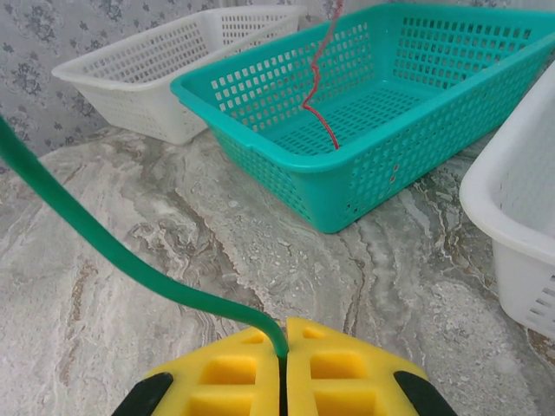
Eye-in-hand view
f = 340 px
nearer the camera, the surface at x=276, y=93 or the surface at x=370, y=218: The surface at x=370, y=218.
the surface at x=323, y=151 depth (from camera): 40.1 cm.
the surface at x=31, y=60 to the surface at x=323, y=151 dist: 48.6 cm.
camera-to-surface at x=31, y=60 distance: 52.6 cm.
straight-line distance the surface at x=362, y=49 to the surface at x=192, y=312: 42.5 cm.
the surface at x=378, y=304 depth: 24.3 cm.
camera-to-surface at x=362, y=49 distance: 48.5 cm.
